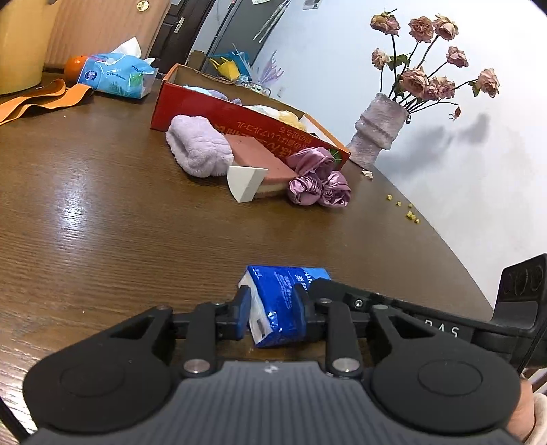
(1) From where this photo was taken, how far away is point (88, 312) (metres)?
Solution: 0.111
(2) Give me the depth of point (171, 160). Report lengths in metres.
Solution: 0.270
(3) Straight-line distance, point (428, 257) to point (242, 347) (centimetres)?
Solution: 45.5
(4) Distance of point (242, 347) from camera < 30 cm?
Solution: Yep
